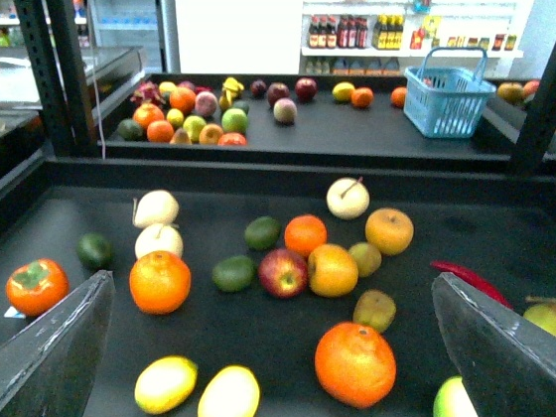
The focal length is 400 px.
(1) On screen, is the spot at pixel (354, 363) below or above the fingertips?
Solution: below
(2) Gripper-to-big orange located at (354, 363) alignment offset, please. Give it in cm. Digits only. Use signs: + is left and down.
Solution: -13.2, 34.1
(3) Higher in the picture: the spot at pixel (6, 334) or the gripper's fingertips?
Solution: the gripper's fingertips
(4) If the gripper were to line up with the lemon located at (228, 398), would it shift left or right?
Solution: left
